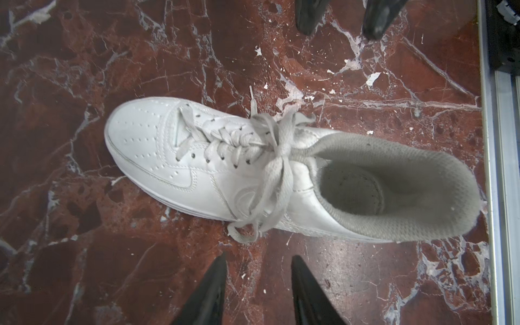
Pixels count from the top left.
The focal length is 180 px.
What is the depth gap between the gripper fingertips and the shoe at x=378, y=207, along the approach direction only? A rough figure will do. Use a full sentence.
Moving straight along its axis, the tool tip reaches the level of the shoe at x=378, y=207 after 8 cm.

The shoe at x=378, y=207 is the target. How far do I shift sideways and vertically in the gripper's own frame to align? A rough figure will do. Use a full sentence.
Move the gripper 12 cm to the right and 3 cm down.

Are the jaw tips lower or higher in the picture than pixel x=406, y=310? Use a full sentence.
In the picture, the jaw tips appear higher than pixel x=406, y=310.

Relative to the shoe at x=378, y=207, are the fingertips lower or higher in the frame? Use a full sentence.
The fingertips are lower in the frame.

